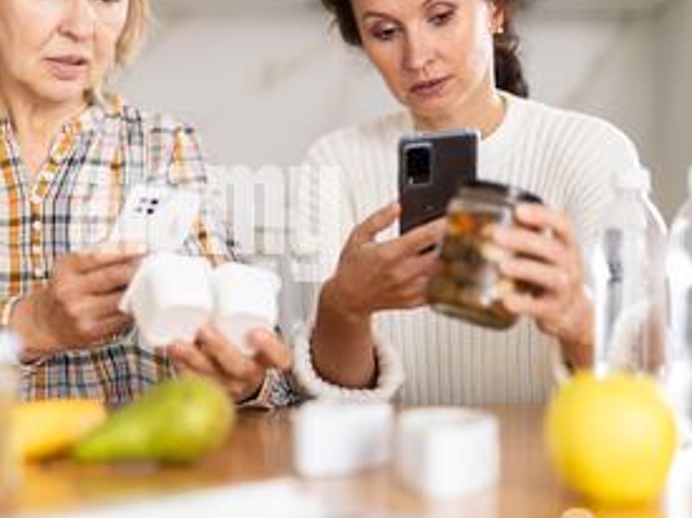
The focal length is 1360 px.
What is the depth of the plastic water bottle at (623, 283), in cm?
130.0
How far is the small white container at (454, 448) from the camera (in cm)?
89.6
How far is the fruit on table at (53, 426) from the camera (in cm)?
97.3
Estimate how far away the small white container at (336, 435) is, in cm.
94.3
